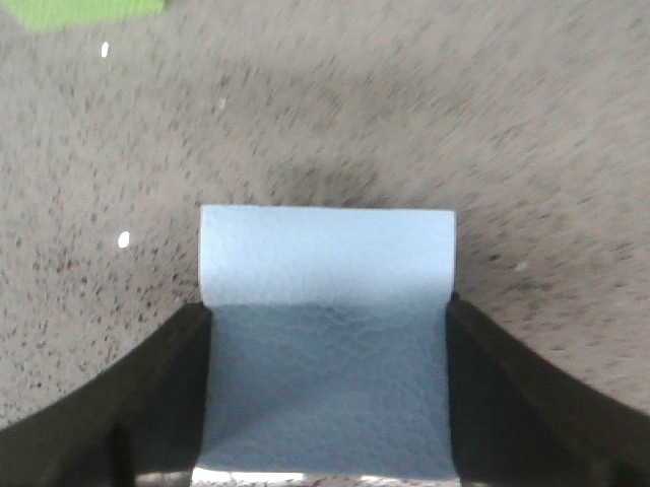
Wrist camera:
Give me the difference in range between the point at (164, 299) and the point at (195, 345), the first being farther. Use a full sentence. Relative to the point at (195, 345), the point at (164, 299) is further back by 107 millimetres.
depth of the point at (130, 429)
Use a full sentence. The distance from the camera to the point at (130, 429) is 72 millimetres.
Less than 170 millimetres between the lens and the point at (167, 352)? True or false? true
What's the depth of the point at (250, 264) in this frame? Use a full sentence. Relative to the camera, the point at (250, 264) sits at a depth of 113 millimetres.
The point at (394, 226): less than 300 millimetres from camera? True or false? true
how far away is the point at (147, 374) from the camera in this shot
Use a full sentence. The camera depth at the point at (147, 374) is 83 millimetres.
